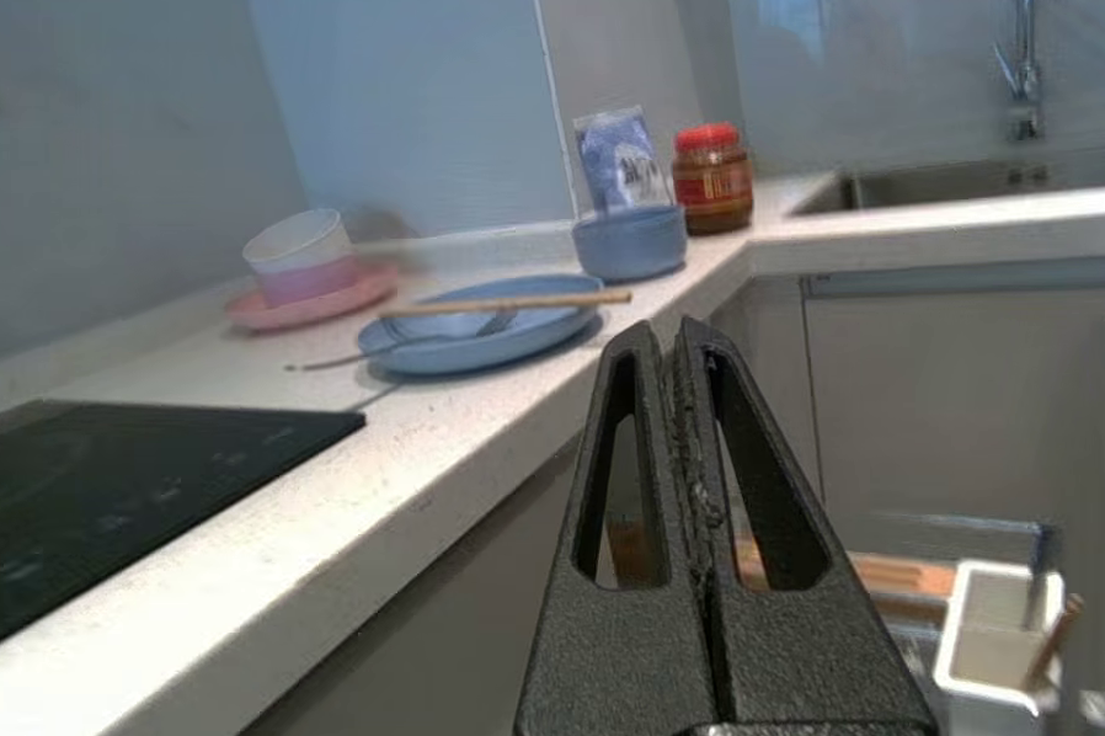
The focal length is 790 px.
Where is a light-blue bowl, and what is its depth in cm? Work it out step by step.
Location: (629, 241)
Edge pixels: (577, 252), (686, 236)
Span in the image = √((686 - 577)² + (252 - 236)²) = 110 px
Actual span ≈ 10.5 cm
Depth = focal length · actual span / span in the image = 790 · 10.5 / 110 = 75.4 cm
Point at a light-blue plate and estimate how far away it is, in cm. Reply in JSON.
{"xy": [432, 350], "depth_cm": 55.5}
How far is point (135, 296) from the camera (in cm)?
91.0
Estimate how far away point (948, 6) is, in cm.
113.4
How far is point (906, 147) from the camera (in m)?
1.229
